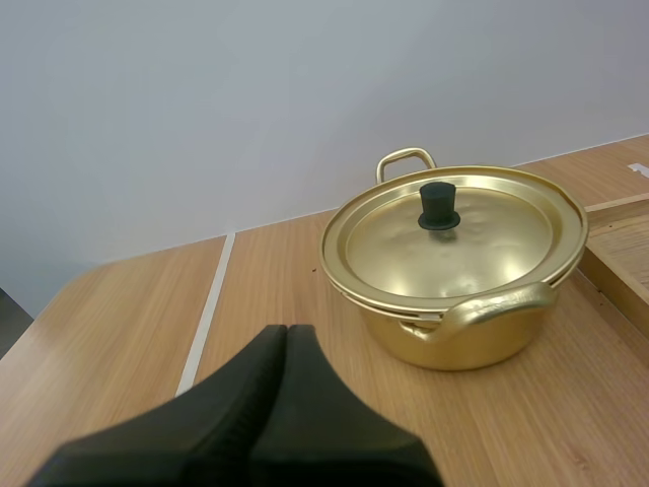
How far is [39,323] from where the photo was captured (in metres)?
0.42

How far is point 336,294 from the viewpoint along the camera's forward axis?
0.34m

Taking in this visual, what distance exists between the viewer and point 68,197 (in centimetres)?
45.2

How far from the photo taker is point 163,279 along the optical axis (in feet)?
1.43

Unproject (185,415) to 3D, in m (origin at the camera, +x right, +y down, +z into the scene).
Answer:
(-0.025, 0.029, 0.066)

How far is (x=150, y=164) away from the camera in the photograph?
1.432ft

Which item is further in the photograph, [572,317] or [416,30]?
[416,30]

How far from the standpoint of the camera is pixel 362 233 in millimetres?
288

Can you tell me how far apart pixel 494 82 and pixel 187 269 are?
0.39 m

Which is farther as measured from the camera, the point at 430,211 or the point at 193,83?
the point at 193,83

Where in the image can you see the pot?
(455, 340)

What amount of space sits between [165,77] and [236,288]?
0.22 metres

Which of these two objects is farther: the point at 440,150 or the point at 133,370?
the point at 440,150

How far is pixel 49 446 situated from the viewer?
276 millimetres

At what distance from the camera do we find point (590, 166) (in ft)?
1.38

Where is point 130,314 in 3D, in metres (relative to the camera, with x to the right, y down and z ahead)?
(-0.203, 0.072, 0.395)

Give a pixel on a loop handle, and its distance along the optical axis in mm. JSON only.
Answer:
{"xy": [496, 305], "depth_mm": 172}

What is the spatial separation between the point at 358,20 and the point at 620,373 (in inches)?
13.71

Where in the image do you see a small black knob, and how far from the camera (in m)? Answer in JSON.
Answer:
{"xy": [437, 206], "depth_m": 0.248}

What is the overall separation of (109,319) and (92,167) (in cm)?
17.0
